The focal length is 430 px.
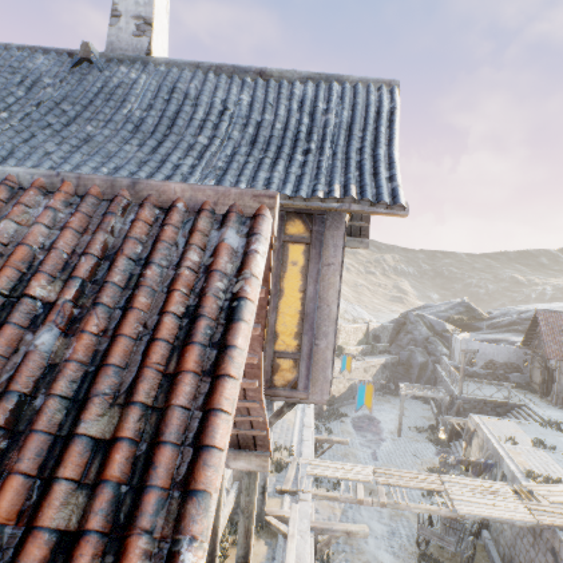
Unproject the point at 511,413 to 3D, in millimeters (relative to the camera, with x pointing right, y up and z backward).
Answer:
(14423, -8295, -25267)

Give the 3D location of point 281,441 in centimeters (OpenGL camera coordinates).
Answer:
(4, -606, -1584)

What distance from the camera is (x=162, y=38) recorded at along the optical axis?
9.77 meters

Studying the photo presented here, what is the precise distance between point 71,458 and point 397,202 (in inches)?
206

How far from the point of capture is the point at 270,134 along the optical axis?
7615mm

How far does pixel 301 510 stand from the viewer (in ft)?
34.8

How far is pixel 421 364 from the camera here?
3986 cm

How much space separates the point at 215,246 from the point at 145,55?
7.86 m

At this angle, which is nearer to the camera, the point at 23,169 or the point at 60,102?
the point at 23,169

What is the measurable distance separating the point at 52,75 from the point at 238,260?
787cm

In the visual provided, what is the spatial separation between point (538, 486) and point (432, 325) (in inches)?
1245

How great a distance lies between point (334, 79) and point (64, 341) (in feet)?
25.9

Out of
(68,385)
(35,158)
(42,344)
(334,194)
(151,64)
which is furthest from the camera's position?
(151,64)

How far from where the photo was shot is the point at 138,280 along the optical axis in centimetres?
287

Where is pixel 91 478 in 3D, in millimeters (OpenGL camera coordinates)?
(-895, -940, -2069)

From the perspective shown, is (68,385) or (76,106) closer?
(68,385)

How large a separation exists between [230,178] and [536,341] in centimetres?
3015

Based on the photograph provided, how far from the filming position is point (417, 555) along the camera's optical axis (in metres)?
14.4

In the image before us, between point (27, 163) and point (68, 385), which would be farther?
point (27, 163)

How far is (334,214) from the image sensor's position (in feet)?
22.0

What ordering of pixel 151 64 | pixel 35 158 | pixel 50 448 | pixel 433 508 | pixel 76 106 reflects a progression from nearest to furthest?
pixel 50 448, pixel 35 158, pixel 76 106, pixel 151 64, pixel 433 508

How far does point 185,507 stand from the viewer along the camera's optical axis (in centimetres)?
195

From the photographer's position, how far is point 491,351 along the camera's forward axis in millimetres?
32297
